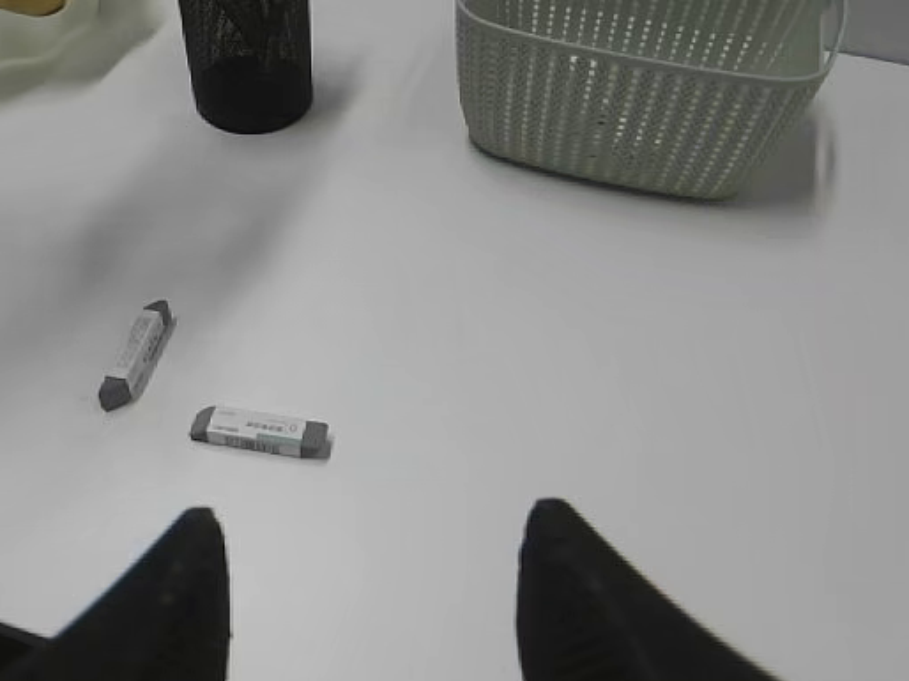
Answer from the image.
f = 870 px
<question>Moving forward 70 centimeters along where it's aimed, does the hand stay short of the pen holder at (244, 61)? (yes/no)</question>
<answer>no</answer>
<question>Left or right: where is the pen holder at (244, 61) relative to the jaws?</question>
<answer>left</answer>
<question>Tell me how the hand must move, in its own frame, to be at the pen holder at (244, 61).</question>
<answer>left by 6.8 centimeters, up by 4.0 centimeters, forward by 43.5 centimeters</answer>
